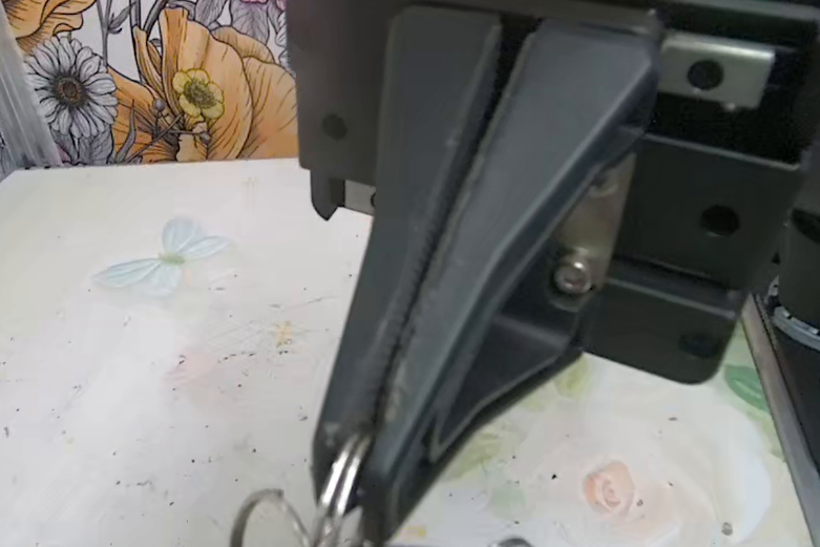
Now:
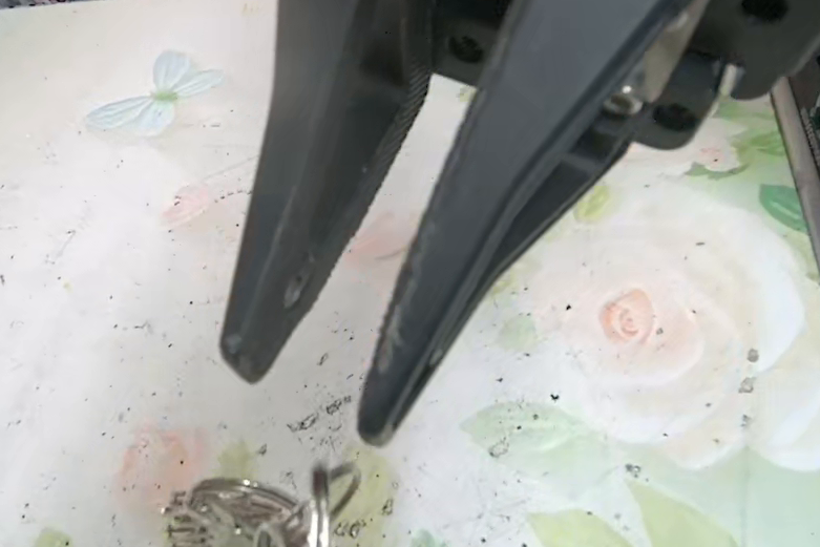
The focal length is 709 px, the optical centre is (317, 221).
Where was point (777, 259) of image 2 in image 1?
[743, 436]
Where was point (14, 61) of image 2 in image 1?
[30, 220]
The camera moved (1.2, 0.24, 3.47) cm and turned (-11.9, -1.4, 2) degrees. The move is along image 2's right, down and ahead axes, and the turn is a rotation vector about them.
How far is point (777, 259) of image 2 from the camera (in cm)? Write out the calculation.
Match in image 1: (743, 436)
Lens distortion: small, but non-square pixels can throw off triangulation
Estimated depth ≈ 32.8 cm
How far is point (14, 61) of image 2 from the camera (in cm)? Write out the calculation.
Match in image 1: (30, 220)
Lens distortion: small, but non-square pixels can throw off triangulation
Estimated depth ≈ 67.2 cm
